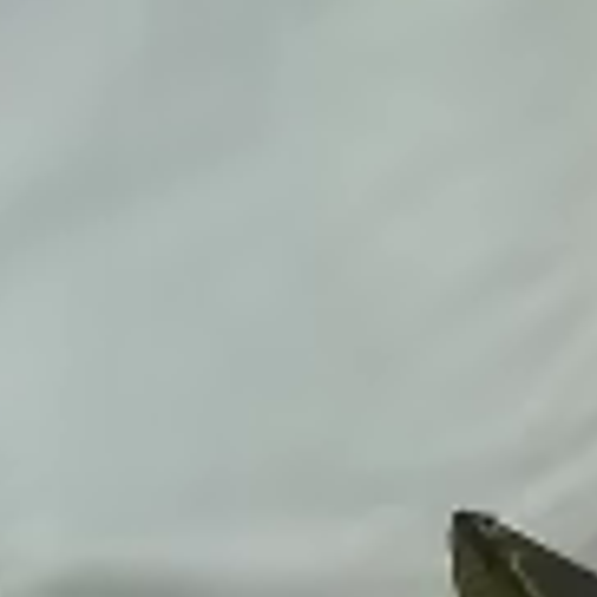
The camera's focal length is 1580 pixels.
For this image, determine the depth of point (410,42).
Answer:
approx. 25.5 cm
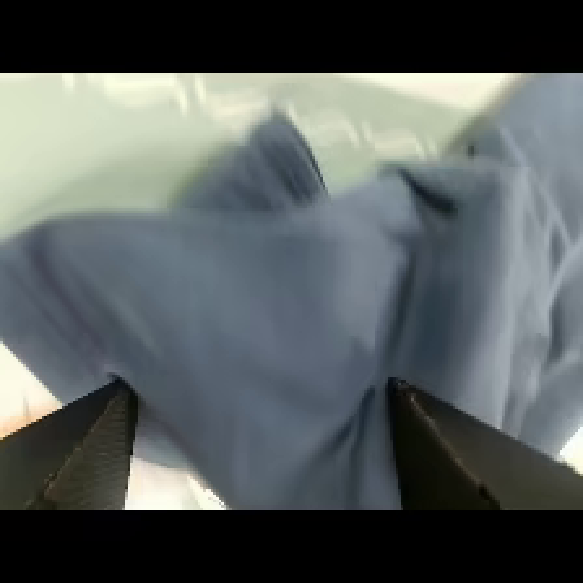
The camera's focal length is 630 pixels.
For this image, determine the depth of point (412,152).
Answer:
approx. 24.9 cm
